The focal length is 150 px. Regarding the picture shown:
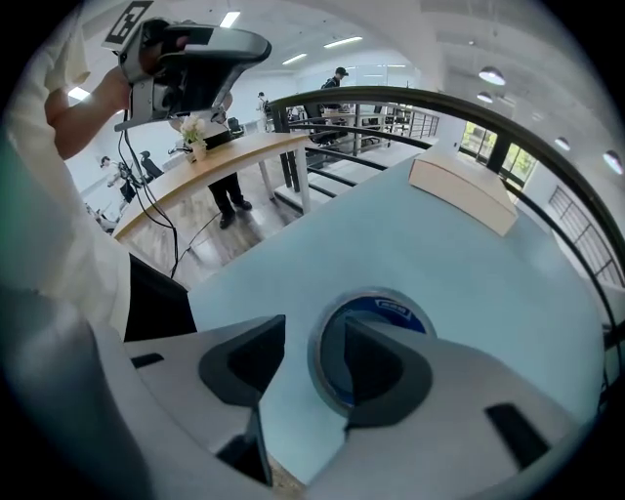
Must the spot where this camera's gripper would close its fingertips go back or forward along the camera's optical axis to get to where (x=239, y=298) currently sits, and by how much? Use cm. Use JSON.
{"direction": "forward", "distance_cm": 5.2}

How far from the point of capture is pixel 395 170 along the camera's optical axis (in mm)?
334

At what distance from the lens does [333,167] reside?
6.404 ft

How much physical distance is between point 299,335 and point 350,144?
2761 millimetres

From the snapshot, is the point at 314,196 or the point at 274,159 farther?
the point at 274,159

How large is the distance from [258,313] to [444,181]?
0.386m

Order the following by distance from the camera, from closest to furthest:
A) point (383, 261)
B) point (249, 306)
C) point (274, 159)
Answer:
point (249, 306)
point (383, 261)
point (274, 159)

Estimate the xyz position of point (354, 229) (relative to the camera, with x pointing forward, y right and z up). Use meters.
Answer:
(0.216, 0.060, 0.028)

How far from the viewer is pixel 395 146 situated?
2.676 metres

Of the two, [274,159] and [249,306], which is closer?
[249,306]

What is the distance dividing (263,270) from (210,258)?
1.406 meters

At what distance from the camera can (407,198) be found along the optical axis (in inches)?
10.02

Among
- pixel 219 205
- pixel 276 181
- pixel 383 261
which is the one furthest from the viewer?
pixel 276 181

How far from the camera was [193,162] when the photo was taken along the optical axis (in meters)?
0.718

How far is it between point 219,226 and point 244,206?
366 mm

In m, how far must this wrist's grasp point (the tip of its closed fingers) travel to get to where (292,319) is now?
0.043

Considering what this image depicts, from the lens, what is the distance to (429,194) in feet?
0.852

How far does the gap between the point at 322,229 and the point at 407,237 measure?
0.421 ft

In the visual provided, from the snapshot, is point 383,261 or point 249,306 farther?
point 383,261

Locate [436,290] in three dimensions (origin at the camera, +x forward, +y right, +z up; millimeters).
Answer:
(144, 146, -51)

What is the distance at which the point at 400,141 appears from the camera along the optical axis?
21.74 inches

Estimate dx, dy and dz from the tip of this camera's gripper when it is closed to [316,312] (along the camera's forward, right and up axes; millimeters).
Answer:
(39, 10, -13)

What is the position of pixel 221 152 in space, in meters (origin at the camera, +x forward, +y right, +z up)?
(0.726, -0.567, 0.584)

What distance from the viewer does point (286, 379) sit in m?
0.105

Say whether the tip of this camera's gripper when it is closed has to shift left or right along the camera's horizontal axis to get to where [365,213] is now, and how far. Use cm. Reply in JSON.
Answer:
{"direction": "right", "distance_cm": 9.4}

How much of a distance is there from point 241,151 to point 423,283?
2.972 feet

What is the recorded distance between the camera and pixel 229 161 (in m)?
0.587
